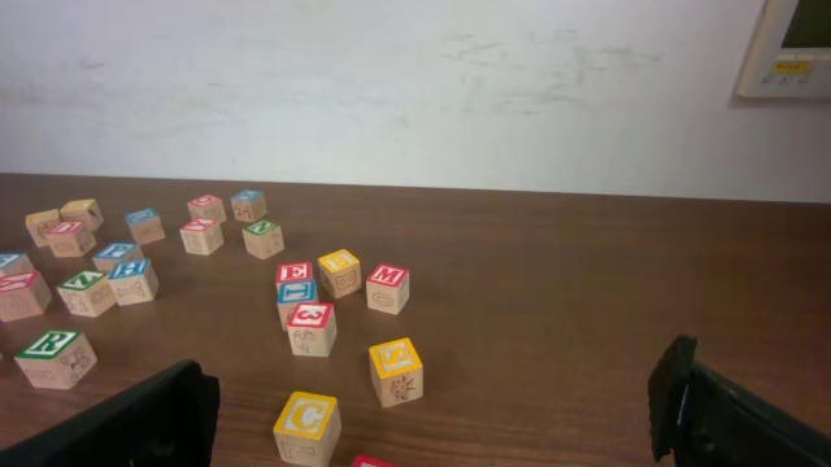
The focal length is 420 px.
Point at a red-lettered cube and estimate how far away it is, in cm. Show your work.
Pixel: (70, 239)
Endpoints: (62, 222), (79, 255)
Size in pixels = sqrt((79 - 62)^2 + (255 - 222)^2) = 37 px
Physical size ≈ 4.2 cm
Distance from the camera = focal length * physical size / size in pixels = 420 * 4.2 / 37 = 47.7 cm
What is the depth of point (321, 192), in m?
0.619
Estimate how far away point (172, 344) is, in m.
0.349
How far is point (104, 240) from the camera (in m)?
0.500
